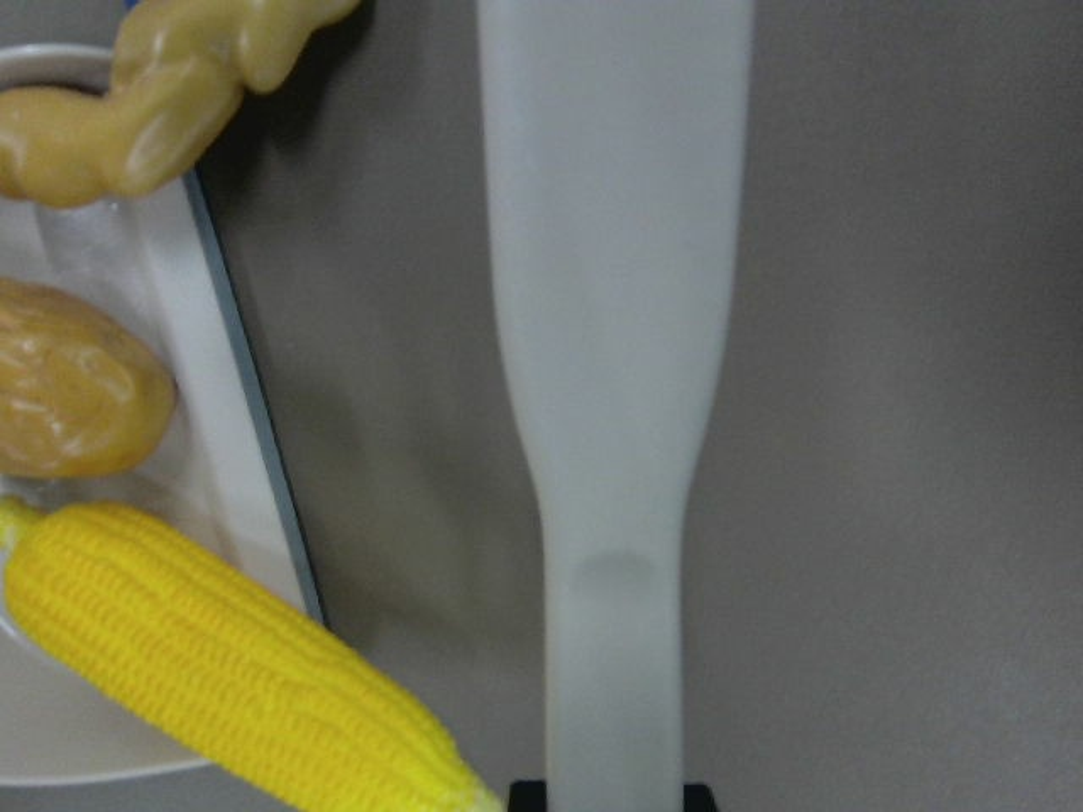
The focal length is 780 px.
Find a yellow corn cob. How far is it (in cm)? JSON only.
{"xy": [175, 633], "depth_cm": 23.2}
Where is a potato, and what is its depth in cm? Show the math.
Pixel: (88, 398)
Opposite edges: (87, 303), (87, 476)
Apparent span = 476 - 303 = 173 px
Actual span: about 5.6 cm
Distance = focal length * actual span / apparent span = 780 * 5.6 / 173 = 25.2 cm
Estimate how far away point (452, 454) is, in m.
0.264
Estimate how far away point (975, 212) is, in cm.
21.8
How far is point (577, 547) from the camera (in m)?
0.133
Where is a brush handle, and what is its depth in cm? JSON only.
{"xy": [615, 100], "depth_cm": 11.9}
